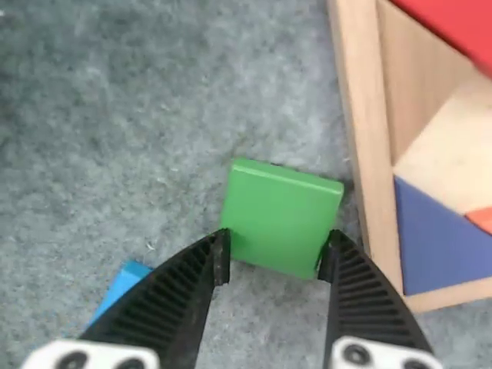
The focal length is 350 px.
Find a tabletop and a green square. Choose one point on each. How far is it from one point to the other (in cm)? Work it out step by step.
Tabletop: pixel (115, 115), depth ≈ 11.2 cm
Green square: pixel (280, 211), depth ≈ 12.4 cm
Difference in the image plane ≈ 6.3 cm
Depth difference = 12.4 − 11.2 = 1.2 cm
Distance = √(difference in the image plane² + depth difference²) = √(6.3² + 1.2²) = 6.4 cm
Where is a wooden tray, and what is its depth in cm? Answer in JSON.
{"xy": [355, 115], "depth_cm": 11.1}
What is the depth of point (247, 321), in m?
0.14
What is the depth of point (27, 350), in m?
0.15
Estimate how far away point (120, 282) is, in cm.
12.9
